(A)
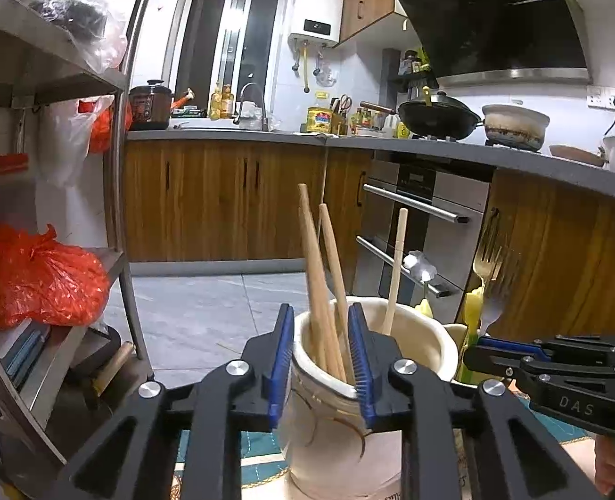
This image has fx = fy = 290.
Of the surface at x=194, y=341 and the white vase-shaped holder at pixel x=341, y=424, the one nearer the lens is the white vase-shaped holder at pixel x=341, y=424.
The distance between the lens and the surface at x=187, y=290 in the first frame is 139.6 centimetres.
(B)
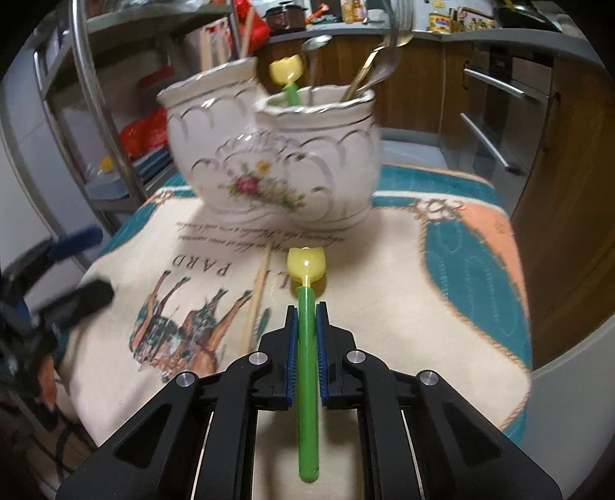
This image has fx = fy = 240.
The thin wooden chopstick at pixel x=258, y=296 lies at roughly 15.3 centimetres from the camera.
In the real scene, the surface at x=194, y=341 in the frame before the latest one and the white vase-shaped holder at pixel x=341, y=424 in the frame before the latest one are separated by 108.3 centimetres, point to point.
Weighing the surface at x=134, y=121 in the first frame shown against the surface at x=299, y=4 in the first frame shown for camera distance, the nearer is the surface at x=134, y=121 in the first frame shown.
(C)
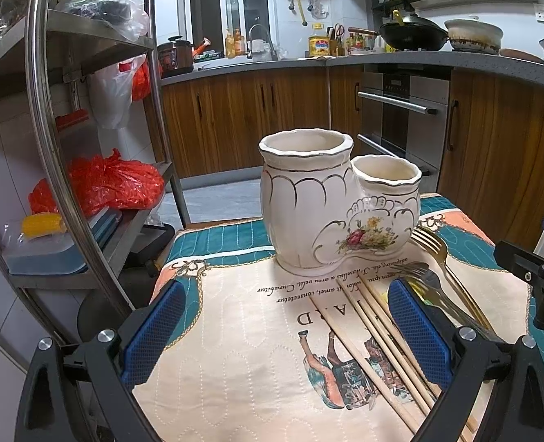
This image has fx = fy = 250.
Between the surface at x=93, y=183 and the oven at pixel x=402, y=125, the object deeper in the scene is the oven at pixel x=402, y=125.
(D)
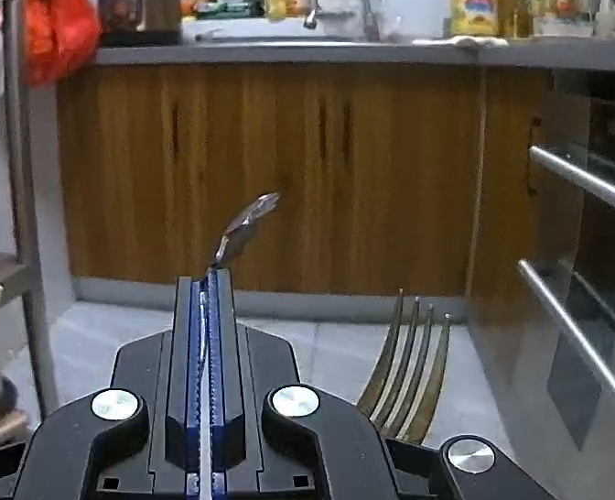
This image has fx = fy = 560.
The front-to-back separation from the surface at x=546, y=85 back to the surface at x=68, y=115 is 54.0 centimetres.
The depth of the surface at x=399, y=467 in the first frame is 11.2 centimetres.
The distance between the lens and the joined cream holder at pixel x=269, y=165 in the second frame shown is 14.8 centimetres.
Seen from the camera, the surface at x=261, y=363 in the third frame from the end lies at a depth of 7.5 centimetres.
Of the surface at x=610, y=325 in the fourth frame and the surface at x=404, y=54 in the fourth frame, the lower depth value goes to the surface at x=610, y=325 in the fourth frame.
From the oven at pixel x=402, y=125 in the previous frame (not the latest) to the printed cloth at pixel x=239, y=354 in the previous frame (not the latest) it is 91.7 centimetres.
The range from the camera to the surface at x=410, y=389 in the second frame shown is 6.7 centimetres.
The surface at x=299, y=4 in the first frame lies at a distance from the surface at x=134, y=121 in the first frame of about 133.8 centimetres.
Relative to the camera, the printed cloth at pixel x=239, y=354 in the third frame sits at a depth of 18.6 centimetres.
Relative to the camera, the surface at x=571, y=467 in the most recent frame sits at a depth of 76.7 centimetres.
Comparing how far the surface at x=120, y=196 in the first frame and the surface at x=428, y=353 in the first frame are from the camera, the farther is the surface at x=120, y=196 in the first frame.
